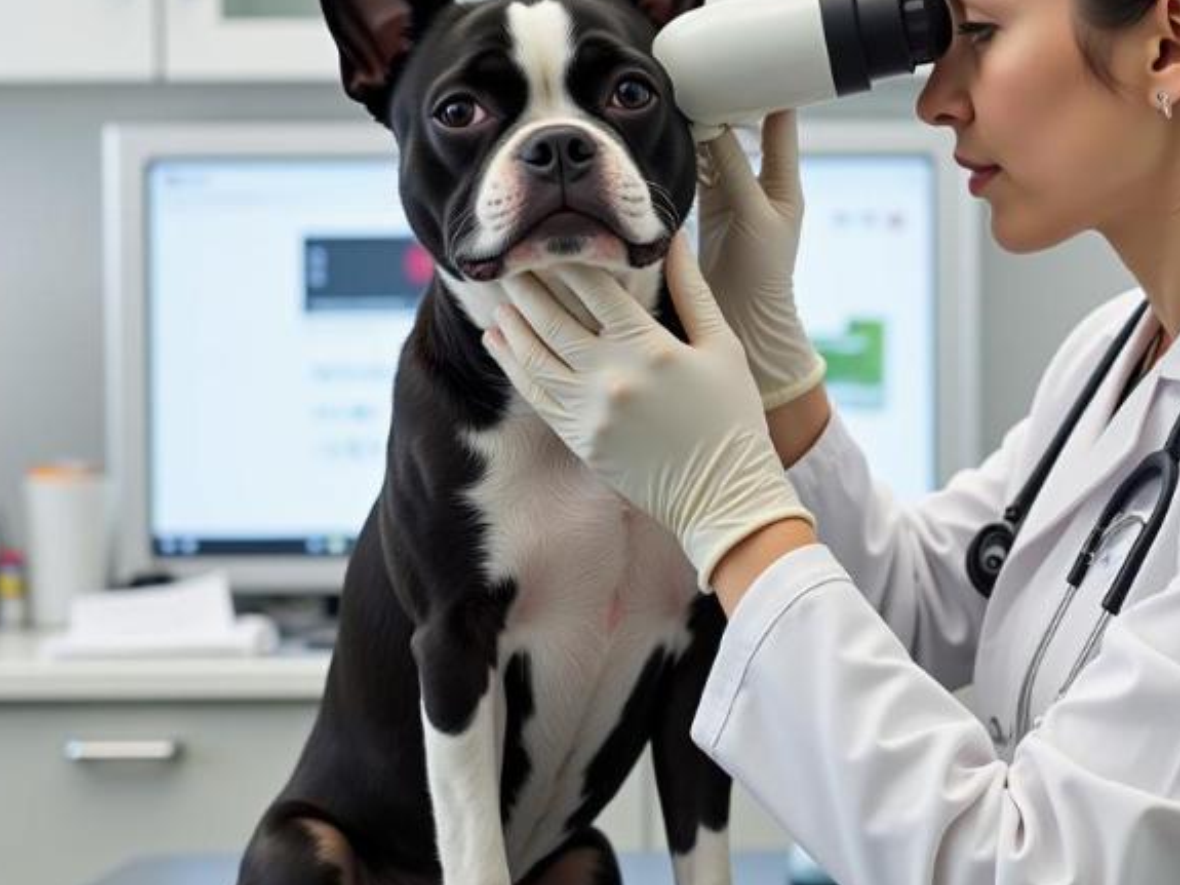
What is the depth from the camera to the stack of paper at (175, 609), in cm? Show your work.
Edges: (45, 643), (277, 637)
True size across the line of sight ≈ 29.7 cm
Size in pixels = sqrt((277 - 45)^2 + (643 - 637)^2) = 232 px
Focal length ≈ 2100 px
Distance = focal length * true size / size in pixels = 2100 * 29.7 / 232 = 268.8 cm
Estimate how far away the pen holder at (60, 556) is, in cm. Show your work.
Edges: (52, 465), (59, 628)
True size across the line of sight ≈ 22.7 cm
Size in pixels = sqrt((59 - 52)^2 + (628 - 465)^2) = 163 px
Distance = focal length * true size / size in pixels = 2100 * 22.7 / 163 = 292.5 cm
